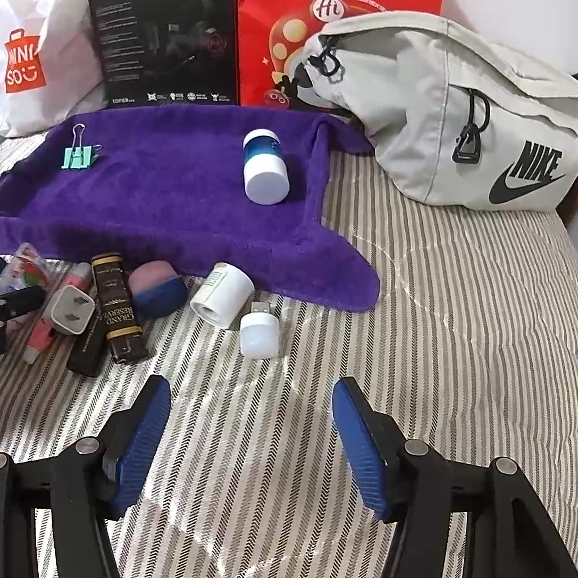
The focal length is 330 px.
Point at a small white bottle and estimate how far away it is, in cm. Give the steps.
Position in the image: (267, 182)
Edge pixels: (243, 170), (285, 164)
Apparent size = sqrt((285 - 243)^2 + (170 - 164)^2) = 42 px
Actual size ≈ 3.4 cm
Distance from the camera = focal length * actual size / apparent size = 330 * 3.4 / 42 = 26.7 cm
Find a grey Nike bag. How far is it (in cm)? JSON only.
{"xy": [471, 122], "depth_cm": 19.4}
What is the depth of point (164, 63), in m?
0.35
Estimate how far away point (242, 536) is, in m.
0.14
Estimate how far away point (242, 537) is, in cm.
13.6
